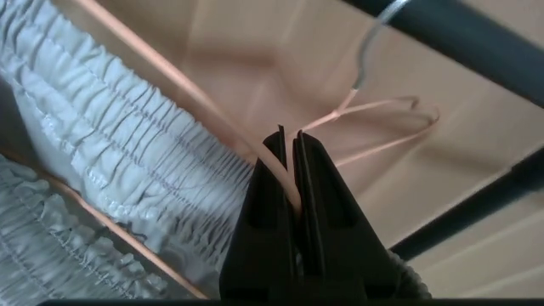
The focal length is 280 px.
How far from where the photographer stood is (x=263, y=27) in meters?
0.315

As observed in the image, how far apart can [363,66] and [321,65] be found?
0.052m

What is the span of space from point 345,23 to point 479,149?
346mm

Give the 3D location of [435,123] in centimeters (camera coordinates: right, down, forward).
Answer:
(25.4, -4.6, 42.1)

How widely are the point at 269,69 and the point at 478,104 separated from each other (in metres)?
0.303

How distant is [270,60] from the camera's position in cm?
34.7

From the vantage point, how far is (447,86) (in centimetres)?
36.6

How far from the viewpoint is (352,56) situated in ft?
1.116

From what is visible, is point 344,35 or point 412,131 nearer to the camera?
point 344,35

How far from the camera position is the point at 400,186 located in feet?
1.810

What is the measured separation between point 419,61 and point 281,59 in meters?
0.170

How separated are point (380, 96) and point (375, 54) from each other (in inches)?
2.63

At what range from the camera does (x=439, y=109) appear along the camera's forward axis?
40.0 centimetres

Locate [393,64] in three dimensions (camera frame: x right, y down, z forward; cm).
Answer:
(15.4, -11.2, 34.5)

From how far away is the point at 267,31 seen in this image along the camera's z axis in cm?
31.8

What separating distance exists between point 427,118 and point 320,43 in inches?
8.25

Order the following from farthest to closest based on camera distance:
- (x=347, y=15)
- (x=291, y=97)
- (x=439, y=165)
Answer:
(x=439, y=165), (x=291, y=97), (x=347, y=15)

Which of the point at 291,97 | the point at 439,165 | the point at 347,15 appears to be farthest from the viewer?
the point at 439,165

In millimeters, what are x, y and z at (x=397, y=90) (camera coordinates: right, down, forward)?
(173, -86, 375)

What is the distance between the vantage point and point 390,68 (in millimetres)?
350

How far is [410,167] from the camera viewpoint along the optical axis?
0.507 metres

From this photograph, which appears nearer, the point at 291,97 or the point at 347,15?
the point at 347,15

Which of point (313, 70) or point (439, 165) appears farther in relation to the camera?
point (439, 165)
